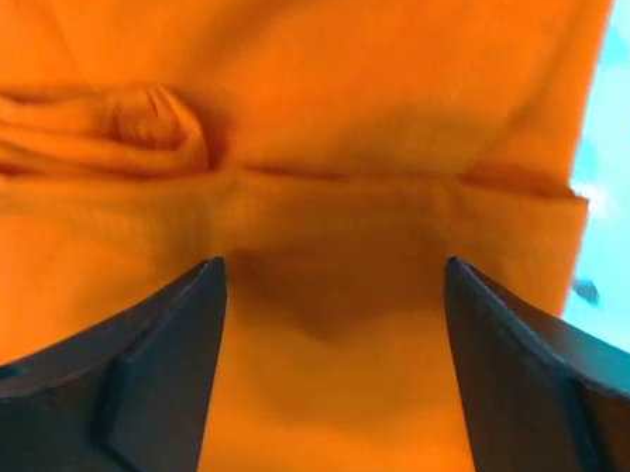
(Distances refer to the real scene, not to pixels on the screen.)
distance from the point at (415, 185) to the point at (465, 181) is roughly 0.014m
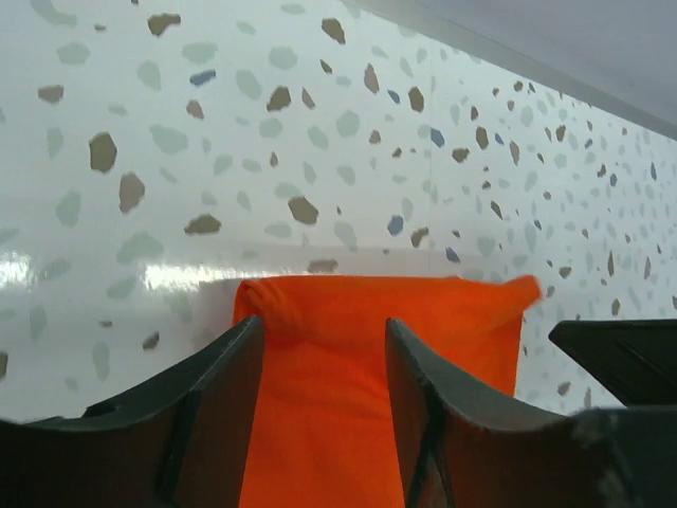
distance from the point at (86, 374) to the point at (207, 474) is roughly 0.150m
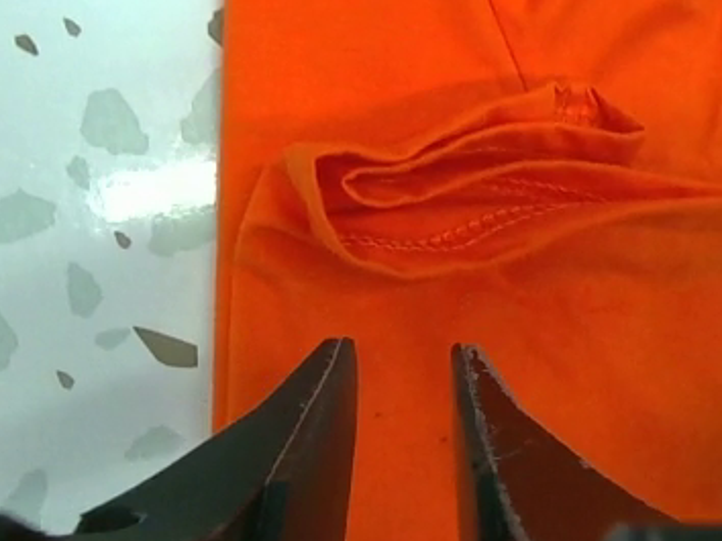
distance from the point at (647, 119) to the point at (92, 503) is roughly 0.191m
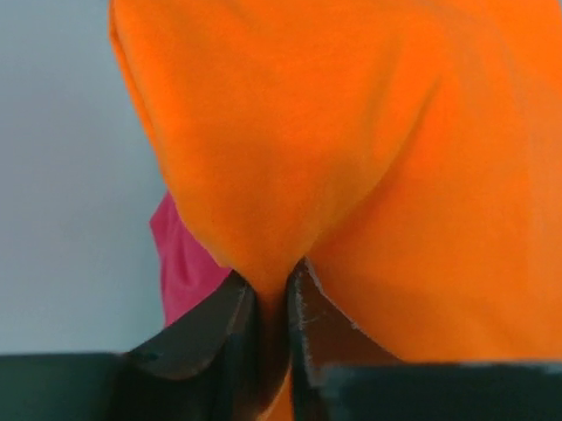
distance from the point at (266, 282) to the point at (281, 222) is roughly 0.021m
